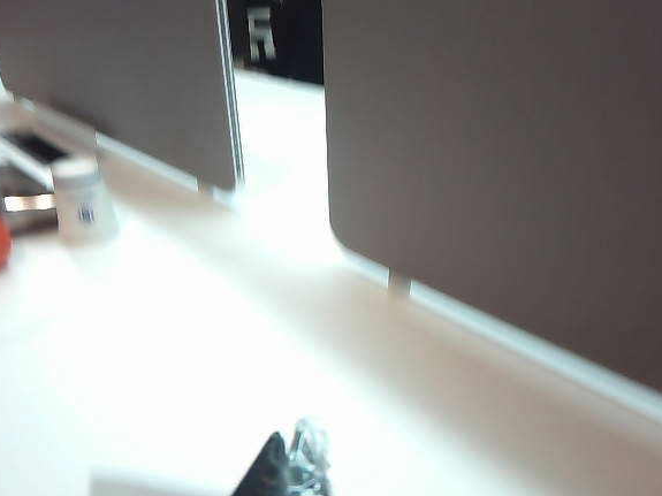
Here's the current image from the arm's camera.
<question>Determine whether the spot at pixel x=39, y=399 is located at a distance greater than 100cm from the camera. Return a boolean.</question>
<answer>false</answer>
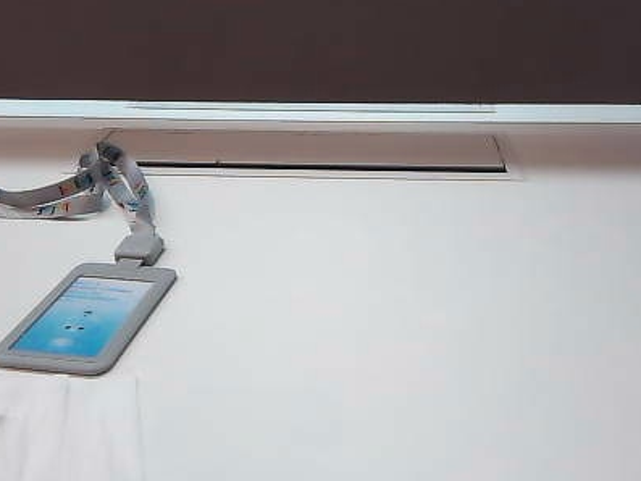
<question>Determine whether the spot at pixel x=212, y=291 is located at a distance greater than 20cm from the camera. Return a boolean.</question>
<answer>true</answer>
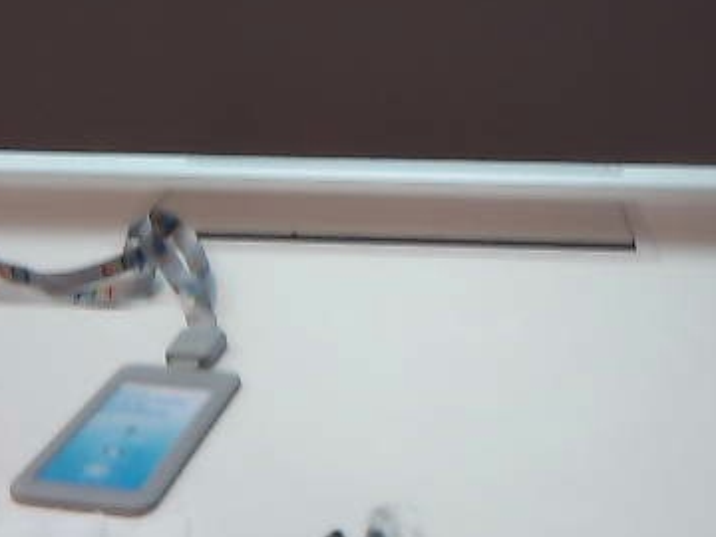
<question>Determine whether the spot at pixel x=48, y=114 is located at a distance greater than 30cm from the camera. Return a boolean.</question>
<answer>true</answer>
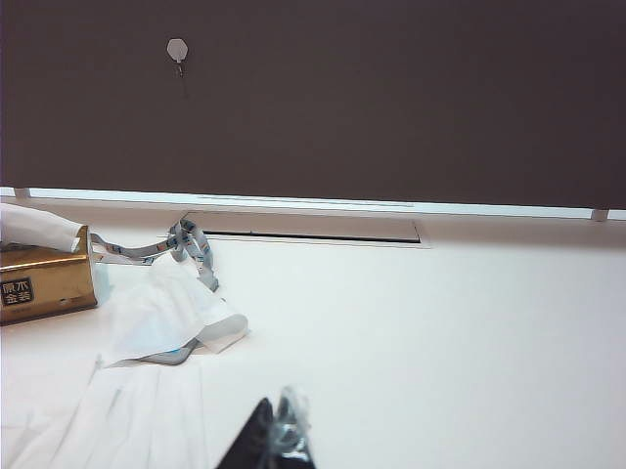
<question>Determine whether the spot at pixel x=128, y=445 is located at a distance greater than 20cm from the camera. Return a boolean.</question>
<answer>true</answer>
